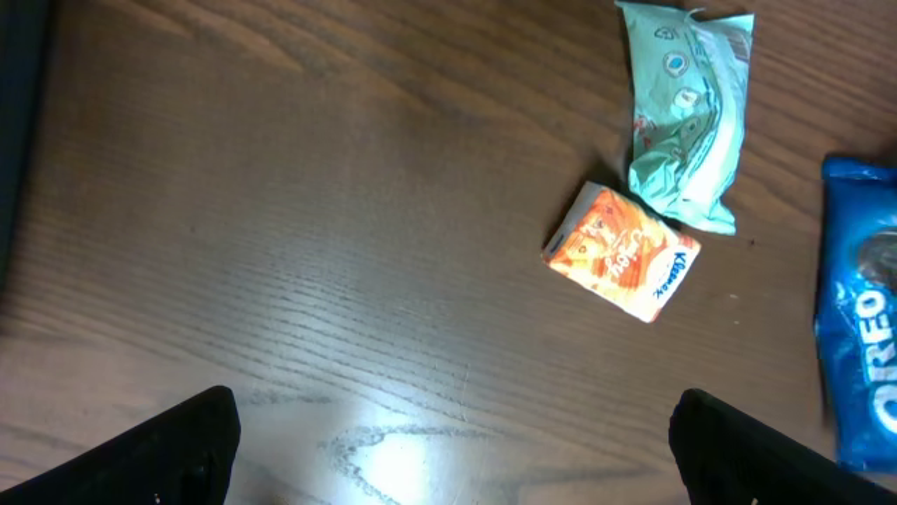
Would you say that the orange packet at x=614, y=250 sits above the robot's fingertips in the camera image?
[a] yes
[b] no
a
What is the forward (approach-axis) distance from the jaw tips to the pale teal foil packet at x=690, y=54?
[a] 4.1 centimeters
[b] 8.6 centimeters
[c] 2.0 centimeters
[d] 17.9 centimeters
d
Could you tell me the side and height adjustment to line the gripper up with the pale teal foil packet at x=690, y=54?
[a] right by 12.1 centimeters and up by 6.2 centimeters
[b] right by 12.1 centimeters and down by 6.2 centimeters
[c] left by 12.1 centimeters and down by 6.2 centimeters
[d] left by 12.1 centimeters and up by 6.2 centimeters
a
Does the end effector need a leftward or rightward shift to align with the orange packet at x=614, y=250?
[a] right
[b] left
a
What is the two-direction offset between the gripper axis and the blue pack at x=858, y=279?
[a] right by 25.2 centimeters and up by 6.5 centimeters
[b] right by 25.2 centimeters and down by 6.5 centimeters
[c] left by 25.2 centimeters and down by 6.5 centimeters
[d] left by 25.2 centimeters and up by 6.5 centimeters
b
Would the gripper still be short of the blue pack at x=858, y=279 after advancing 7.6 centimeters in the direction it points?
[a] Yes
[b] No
a
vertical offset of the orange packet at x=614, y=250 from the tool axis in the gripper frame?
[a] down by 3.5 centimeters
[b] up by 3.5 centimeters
a
